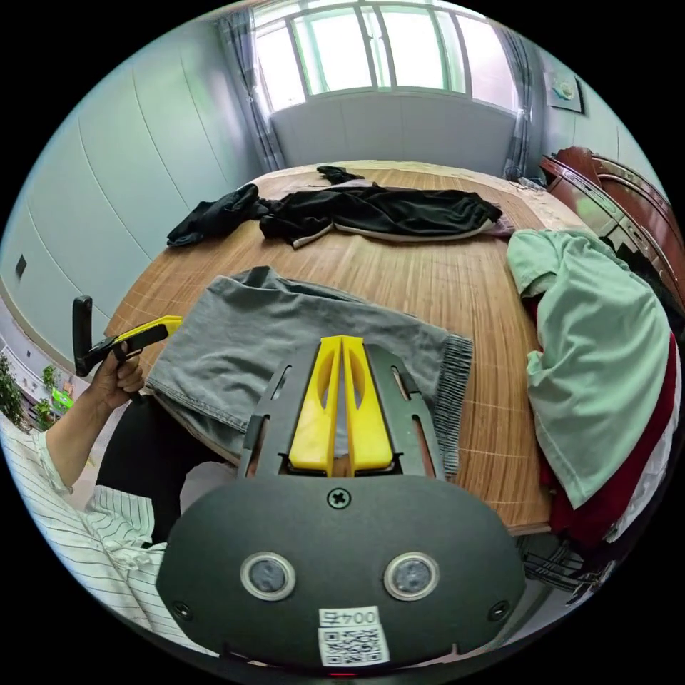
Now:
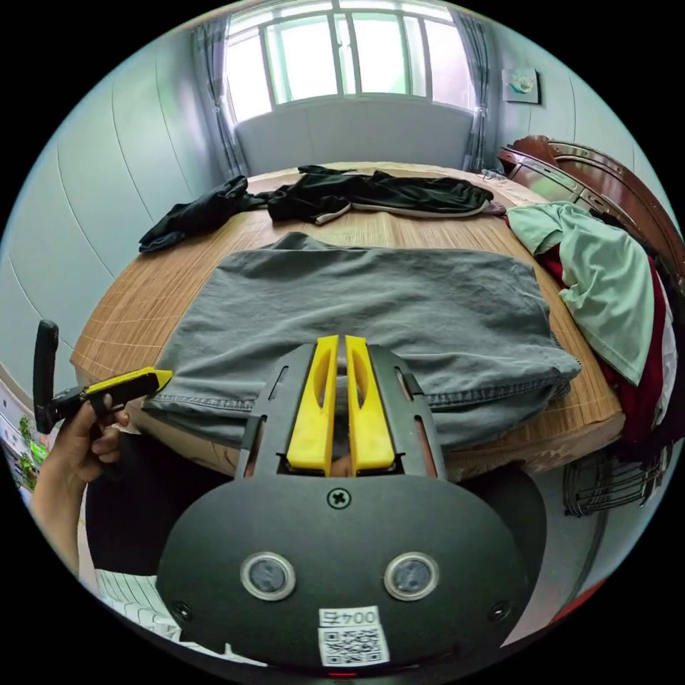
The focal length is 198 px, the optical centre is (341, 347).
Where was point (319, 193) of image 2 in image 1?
[303, 213]
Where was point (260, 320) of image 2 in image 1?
[218, 342]
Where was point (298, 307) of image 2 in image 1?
[239, 338]
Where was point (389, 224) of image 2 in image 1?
[354, 251]
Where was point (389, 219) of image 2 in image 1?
[359, 244]
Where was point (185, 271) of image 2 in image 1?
[193, 279]
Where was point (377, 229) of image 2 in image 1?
[340, 257]
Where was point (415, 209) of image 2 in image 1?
[391, 232]
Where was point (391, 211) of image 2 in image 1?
[365, 234]
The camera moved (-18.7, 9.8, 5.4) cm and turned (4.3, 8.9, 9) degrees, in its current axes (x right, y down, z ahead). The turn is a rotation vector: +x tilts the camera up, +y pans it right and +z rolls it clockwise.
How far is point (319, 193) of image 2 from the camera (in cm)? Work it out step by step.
Same point in image 1: (303, 213)
Lens distortion: too large to triangulate
Estimated depth ≈ 46.1 cm
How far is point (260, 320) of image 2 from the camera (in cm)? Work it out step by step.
Same point in image 1: (218, 342)
Lens distortion: too large to triangulate
Estimated depth ≈ 26.3 cm
